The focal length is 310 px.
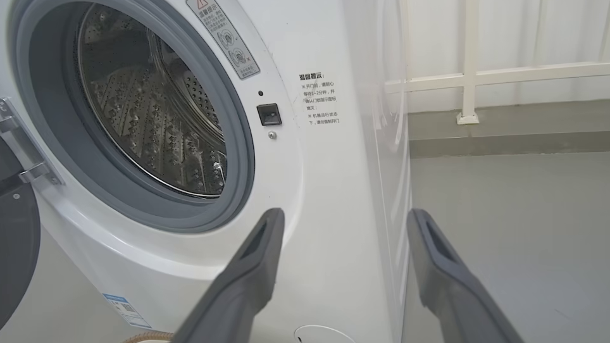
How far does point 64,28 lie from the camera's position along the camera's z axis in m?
0.380

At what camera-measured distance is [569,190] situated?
2.376ft

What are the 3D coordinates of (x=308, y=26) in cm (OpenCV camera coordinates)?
(0.3, -10.7, 22.6)

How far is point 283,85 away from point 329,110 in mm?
43

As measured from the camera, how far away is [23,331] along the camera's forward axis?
0.770m

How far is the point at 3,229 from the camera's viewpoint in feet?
1.420

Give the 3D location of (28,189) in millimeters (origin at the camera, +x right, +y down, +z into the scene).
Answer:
(-384, 25, 452)

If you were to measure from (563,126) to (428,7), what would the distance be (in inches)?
21.90

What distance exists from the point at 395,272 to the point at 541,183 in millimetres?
640

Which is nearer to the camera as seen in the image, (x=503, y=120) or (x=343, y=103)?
(x=343, y=103)

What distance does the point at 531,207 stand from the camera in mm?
709

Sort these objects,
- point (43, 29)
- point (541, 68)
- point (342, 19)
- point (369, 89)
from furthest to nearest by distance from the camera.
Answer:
point (541, 68) > point (43, 29) > point (369, 89) > point (342, 19)

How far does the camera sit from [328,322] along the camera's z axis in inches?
16.96

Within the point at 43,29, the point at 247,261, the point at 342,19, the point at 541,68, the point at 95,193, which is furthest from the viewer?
the point at 541,68

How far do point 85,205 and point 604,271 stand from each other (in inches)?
35.77

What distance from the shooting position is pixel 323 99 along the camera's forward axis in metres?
0.252

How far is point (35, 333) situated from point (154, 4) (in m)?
0.871

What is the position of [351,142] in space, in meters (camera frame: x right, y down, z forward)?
(0.040, -0.025, 0.266)

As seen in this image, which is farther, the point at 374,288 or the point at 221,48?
the point at 374,288

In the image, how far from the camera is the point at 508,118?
3.201ft

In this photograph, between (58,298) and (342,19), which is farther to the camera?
(58,298)

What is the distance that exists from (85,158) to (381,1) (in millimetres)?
447

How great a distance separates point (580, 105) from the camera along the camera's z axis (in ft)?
3.080
